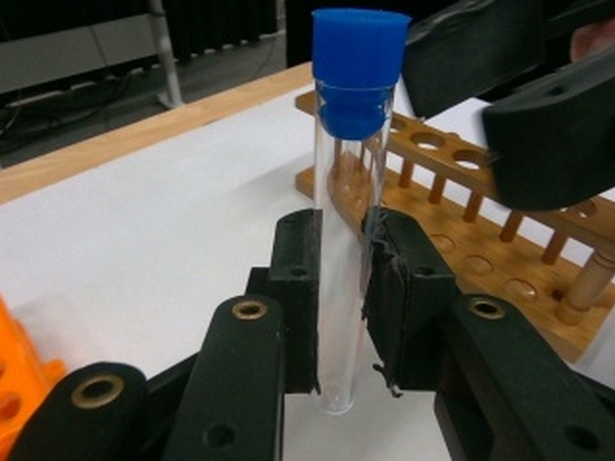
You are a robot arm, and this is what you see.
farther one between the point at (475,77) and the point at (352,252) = The point at (475,77).
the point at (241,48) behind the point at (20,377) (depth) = 2269 mm.
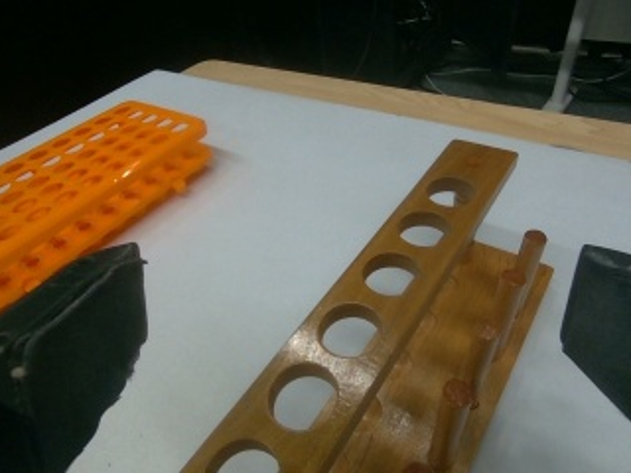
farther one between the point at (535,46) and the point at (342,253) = The point at (535,46).
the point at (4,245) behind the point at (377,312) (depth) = 120 mm.
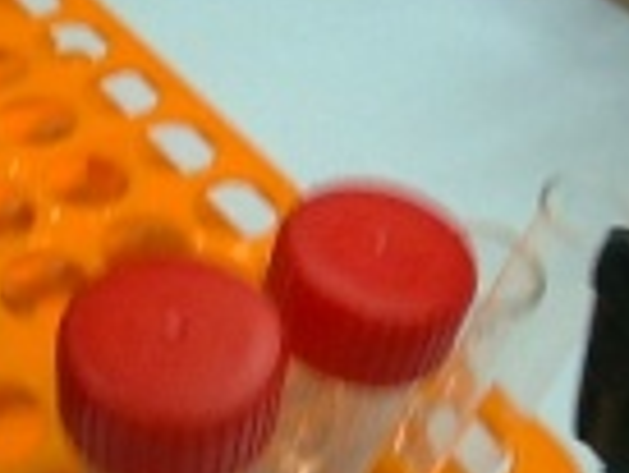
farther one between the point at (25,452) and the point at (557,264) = The point at (25,452).
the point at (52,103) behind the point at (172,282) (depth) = 133 mm.
